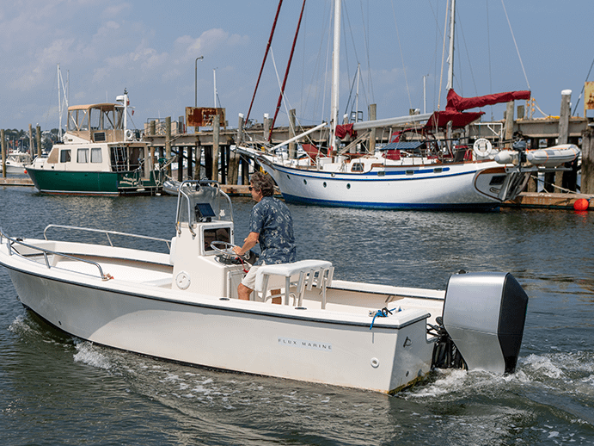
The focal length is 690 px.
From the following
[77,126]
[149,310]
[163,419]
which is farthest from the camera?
[77,126]

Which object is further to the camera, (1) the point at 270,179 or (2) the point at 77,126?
(2) the point at 77,126

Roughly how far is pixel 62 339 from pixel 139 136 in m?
33.4

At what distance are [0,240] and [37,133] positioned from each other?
39.0m

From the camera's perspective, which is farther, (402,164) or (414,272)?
(402,164)

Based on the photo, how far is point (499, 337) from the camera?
250 inches

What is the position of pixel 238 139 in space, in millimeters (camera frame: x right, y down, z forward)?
(-2988, -4282, 34865)

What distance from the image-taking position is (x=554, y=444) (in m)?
5.70

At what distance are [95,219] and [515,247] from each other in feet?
49.5

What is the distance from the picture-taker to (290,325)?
6497 mm

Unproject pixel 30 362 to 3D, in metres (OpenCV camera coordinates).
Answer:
(-3.08, 1.62, 7.81)

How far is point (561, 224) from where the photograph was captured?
69.9ft

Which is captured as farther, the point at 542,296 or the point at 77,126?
the point at 77,126

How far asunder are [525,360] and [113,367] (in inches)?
178

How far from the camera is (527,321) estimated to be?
952 cm

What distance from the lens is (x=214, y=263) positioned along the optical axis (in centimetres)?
743

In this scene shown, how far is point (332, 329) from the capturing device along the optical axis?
6.31 m

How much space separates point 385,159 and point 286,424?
22.7 metres

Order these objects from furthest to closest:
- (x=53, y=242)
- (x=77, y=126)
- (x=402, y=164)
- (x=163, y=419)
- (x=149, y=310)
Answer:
(x=77, y=126) > (x=402, y=164) > (x=53, y=242) > (x=149, y=310) > (x=163, y=419)

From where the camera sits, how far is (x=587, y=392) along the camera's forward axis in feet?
22.0

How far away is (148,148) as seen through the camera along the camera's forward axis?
36099mm

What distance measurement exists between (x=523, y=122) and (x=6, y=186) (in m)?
34.5

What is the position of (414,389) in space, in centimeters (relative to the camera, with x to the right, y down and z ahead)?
(112, 158, 659)
